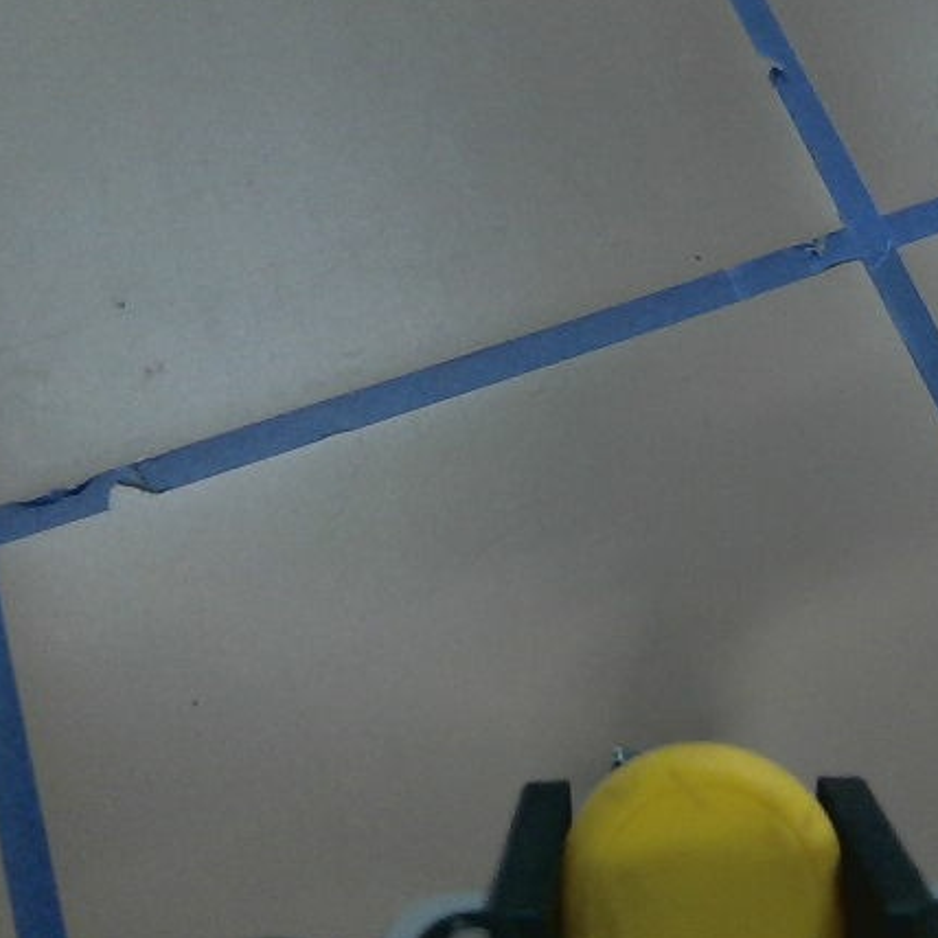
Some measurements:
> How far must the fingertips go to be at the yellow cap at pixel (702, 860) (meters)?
About 0.023 m from the yellow cap at pixel (702, 860).
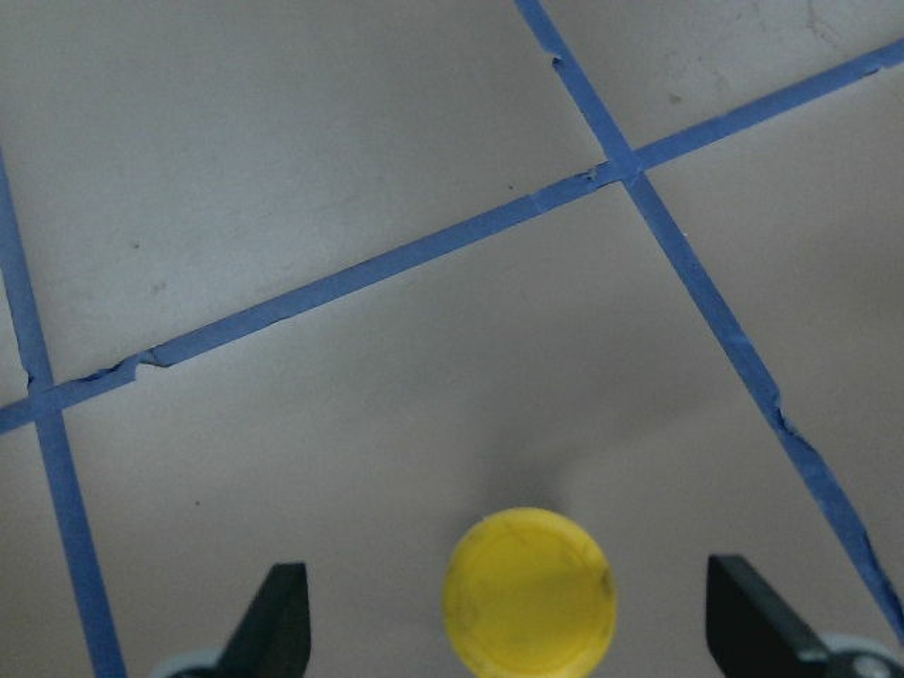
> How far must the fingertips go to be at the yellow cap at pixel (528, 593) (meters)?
About 0.016 m from the yellow cap at pixel (528, 593).
